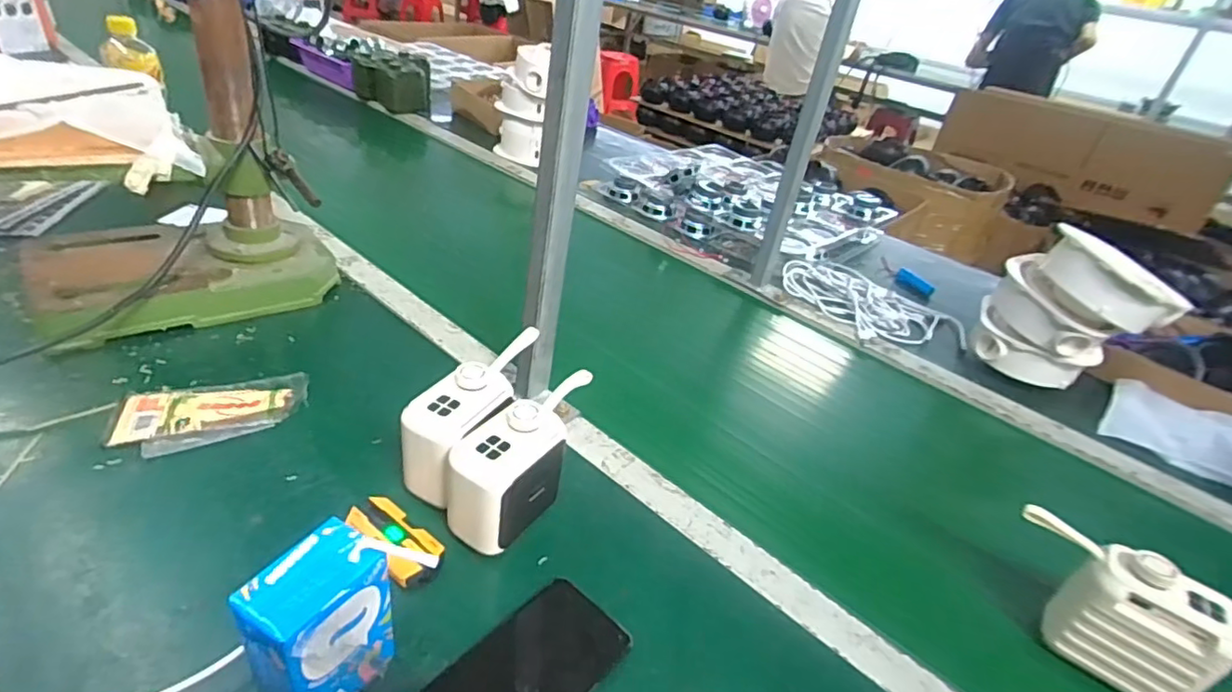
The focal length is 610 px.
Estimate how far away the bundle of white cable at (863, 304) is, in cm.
89.0
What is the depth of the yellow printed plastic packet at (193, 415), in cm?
53.6
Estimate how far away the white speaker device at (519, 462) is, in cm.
48.0
